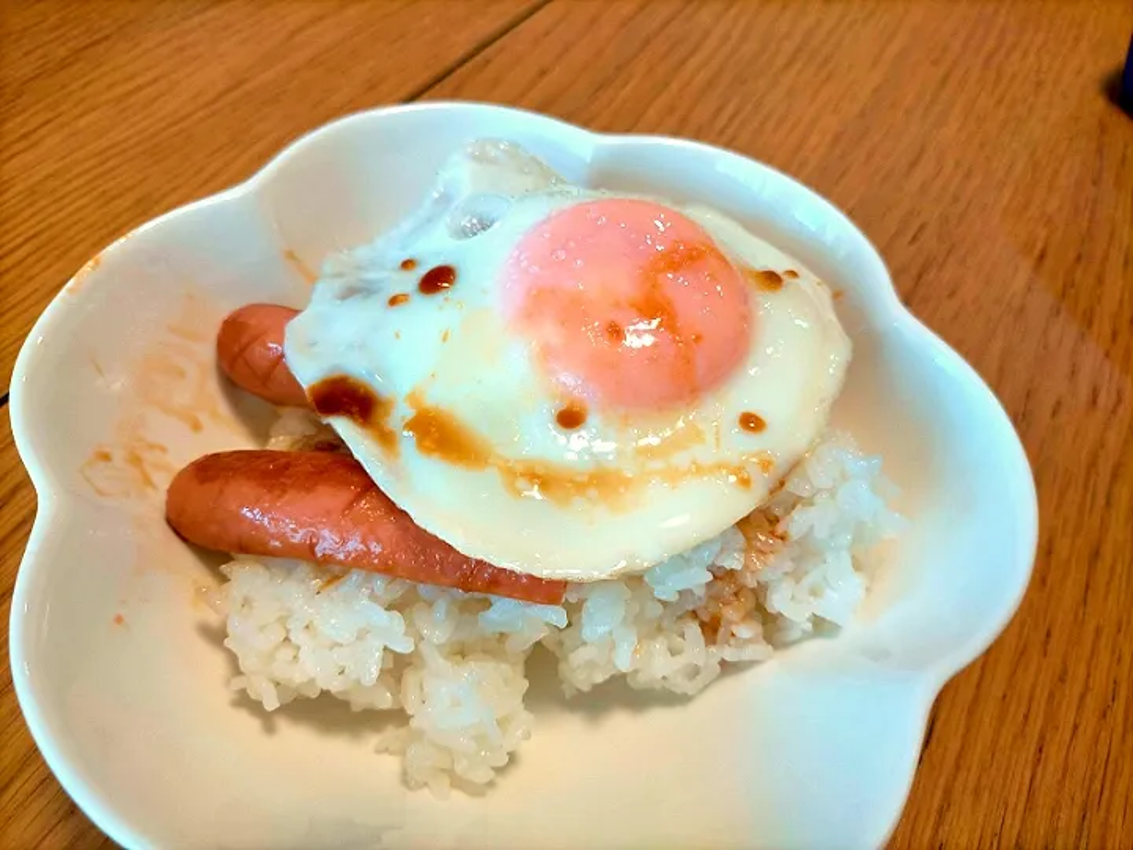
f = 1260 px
In the real scene, the fried egg seen at [568, 369] and the pink yolk seen at [630, 303] are separated by 1.6 centimetres, point to point.
In this image, the depth of the pink yolk seen at [630, 303] is roughly 21.9 centimetres.
Pixel [801, 553] is at a depth of 24.2 centimetres.
The 3D distance between the cooked rice seen at [586, 630] and the sausage seen at [326, 523] comes to 5.1 centimetres.
The sausage seen at [326, 523] appears at a camera distance of 21.8 centimetres.
The rice bowl dish seen at [452, 726] is at a depth of 22.0 centimetres.
